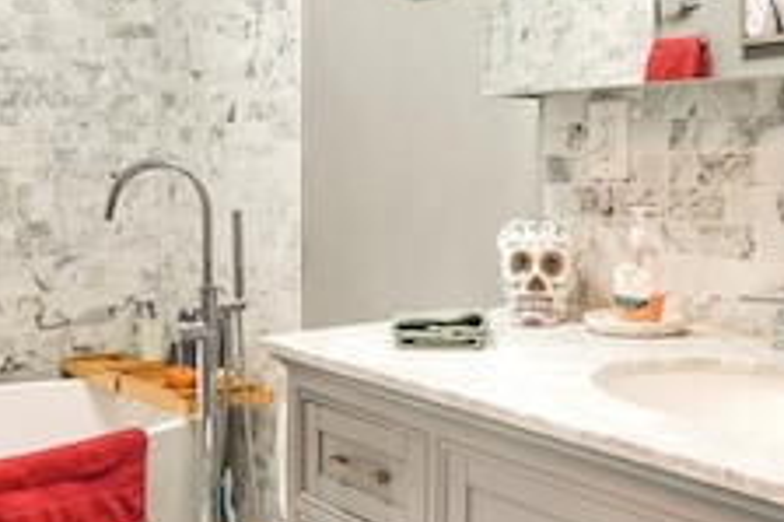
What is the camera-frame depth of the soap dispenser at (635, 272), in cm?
161.7
